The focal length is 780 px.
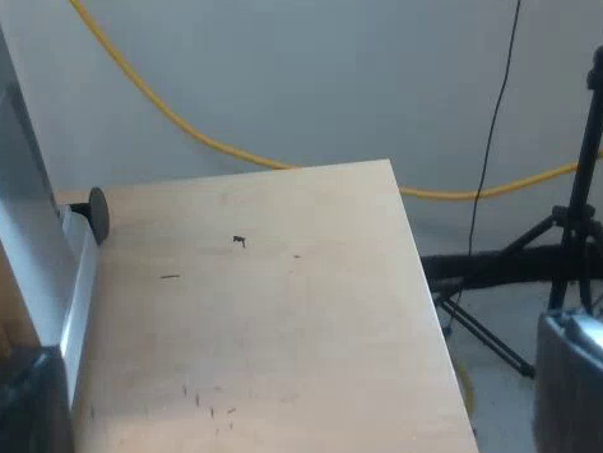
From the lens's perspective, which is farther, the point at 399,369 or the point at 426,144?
the point at 426,144

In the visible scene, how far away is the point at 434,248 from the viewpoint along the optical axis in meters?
1.494

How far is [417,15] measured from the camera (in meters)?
1.185

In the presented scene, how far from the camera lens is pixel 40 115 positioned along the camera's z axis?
4.041 feet

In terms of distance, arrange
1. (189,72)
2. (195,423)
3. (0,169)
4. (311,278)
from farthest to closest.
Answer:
(189,72), (311,278), (195,423), (0,169)

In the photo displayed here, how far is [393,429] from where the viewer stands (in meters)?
0.554

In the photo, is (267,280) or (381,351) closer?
(381,351)

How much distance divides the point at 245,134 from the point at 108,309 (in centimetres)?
68.8

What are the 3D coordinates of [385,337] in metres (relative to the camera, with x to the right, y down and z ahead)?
(0.066, 0.087, 0.616)

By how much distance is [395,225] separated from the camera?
715 mm

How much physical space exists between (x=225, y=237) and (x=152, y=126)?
24.01 inches

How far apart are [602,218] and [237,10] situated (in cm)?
83.2

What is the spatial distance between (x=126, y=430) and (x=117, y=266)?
0.173 meters

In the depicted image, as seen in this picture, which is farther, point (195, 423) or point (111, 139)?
point (111, 139)

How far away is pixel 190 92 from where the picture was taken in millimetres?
1235

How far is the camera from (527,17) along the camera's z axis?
1.204 m

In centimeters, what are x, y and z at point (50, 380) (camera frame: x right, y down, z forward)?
(-3.1, 1.9, 9.6)

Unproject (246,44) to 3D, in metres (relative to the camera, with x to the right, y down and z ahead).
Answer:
(-0.084, -0.280, 1.188)

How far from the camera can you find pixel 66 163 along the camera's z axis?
1.298 m

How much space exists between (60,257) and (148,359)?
0.106 metres

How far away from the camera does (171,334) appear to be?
627 millimetres

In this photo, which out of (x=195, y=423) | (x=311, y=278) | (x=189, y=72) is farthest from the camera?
(x=189, y=72)

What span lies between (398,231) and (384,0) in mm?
572
